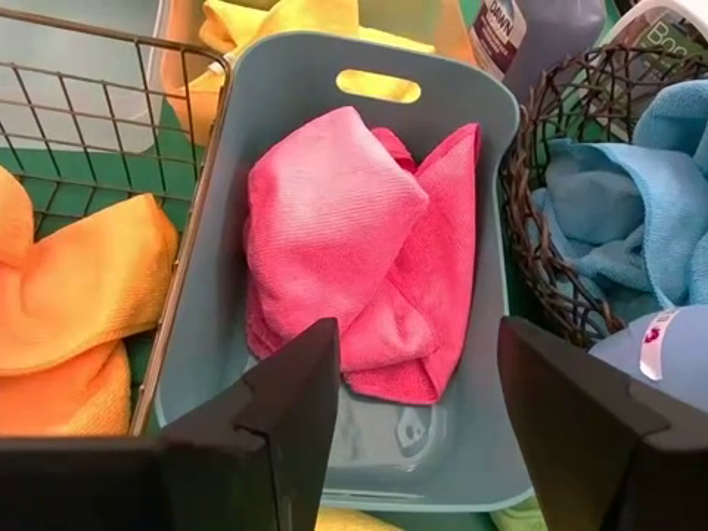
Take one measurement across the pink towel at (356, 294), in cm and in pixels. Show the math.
Physical size ≈ 16.5 cm
Opposite edges: (350, 386), (367, 128)
Size in the image = sqrt((367 - 350)^2 + (386 - 128)^2) = 259 px
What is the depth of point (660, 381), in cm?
17.6
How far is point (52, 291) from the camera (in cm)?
29.5
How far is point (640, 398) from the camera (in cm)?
6.7
